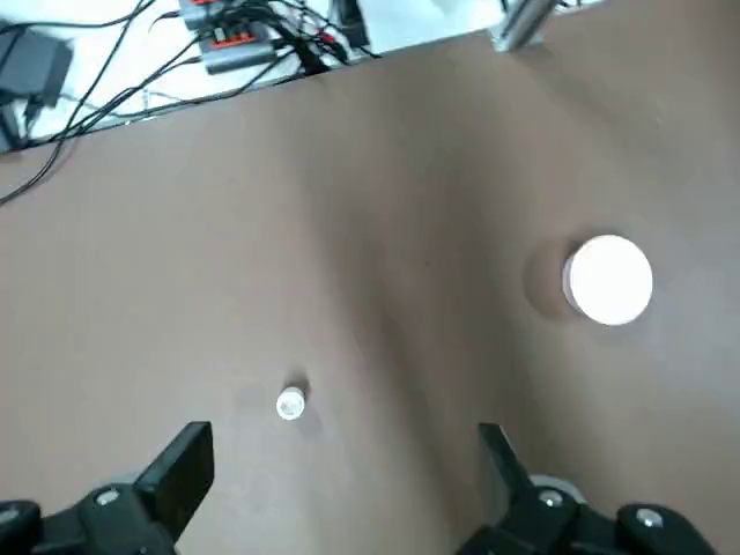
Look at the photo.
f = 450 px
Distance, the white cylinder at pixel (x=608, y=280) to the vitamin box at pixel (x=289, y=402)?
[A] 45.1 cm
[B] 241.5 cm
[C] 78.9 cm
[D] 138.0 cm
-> [A]
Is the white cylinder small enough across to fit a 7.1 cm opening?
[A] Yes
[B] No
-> [B]
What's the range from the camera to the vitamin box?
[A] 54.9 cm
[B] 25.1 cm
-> [A]
